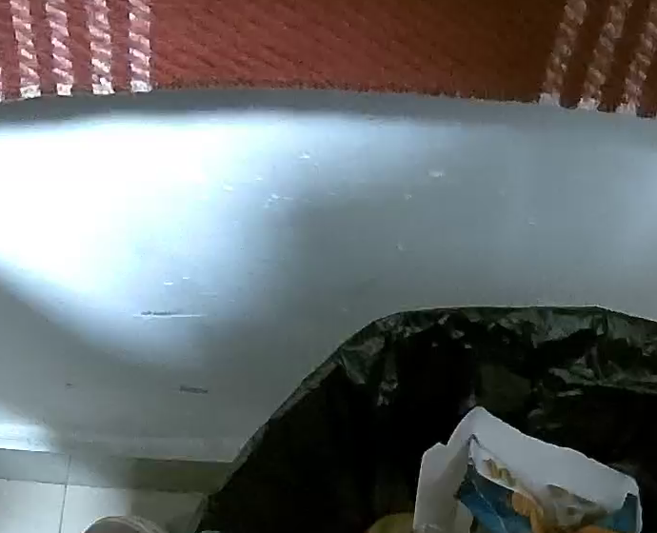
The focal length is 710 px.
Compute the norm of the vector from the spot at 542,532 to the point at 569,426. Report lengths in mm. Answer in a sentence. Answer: Taking depth into account, the spot at 542,532 and the point at 569,426 are 56 mm apart.
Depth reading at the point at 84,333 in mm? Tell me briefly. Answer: The point at 84,333 is at a depth of 452 mm.
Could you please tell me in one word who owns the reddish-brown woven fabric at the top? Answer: Unknown
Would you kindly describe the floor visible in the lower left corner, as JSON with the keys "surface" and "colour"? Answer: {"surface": "tiled floor", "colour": "whitish"}
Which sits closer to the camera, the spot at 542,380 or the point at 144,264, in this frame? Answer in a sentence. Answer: Between the spot at 542,380 and the point at 144,264, the one more in the foreground is the spot at 542,380.
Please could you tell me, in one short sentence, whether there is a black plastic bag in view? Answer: Yes, there is a black plastic bag in view.
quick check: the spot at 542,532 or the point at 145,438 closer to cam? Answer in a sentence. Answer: Depth-wise, of the spot at 542,532 and the point at 145,438, the nearer is the spot at 542,532.
